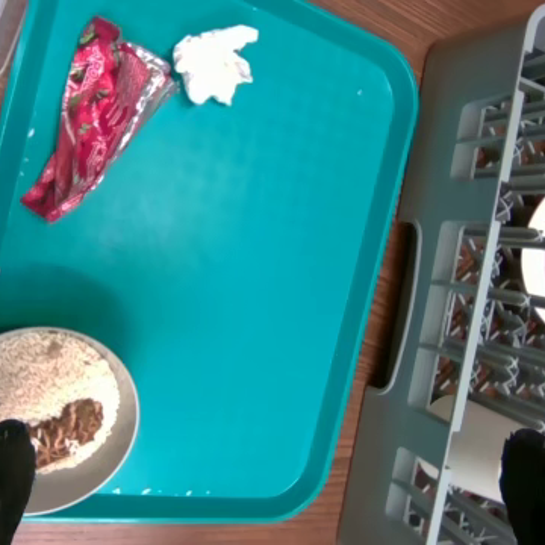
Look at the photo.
(1) In the camera's image, would moving the wrapper at <87, 135> straight to the left head it toward the tissue at <215, 64>?
A) yes
B) no
Solution: B
(2) If the image is rotated 180 degrees, which side of the wrapper at <87, 135> does the tissue at <215, 64> end up on: left or right?
A) left
B) right
Solution: A
